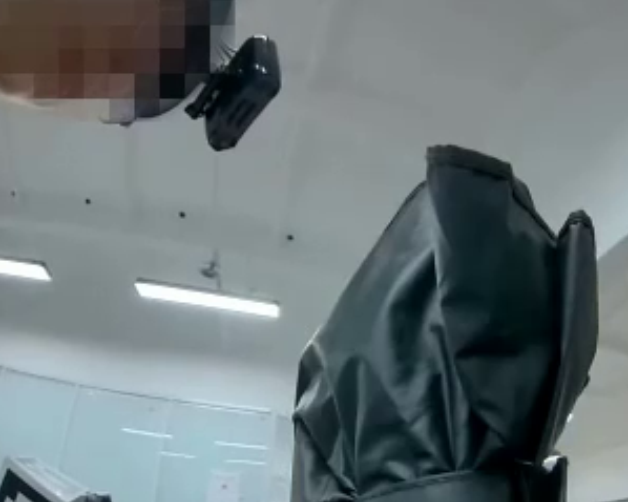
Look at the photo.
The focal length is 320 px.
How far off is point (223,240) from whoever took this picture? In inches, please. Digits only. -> 137.8
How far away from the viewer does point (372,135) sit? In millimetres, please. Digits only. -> 2595
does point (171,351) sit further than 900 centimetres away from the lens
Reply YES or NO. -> NO
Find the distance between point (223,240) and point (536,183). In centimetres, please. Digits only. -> 285.8
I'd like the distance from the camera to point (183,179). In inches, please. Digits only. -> 121.3
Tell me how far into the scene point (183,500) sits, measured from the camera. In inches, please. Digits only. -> 104.0
